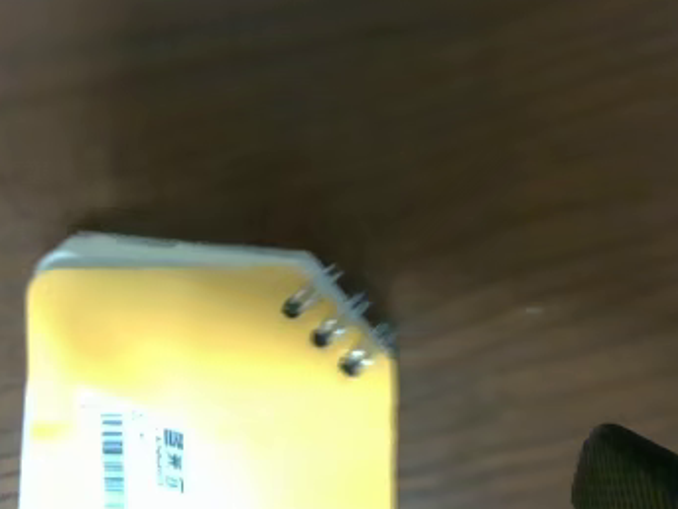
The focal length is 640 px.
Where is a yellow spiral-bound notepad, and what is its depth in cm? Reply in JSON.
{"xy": [209, 446], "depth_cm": 13.2}
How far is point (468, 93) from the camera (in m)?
0.148
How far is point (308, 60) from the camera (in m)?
0.149
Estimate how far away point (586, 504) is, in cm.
9.3
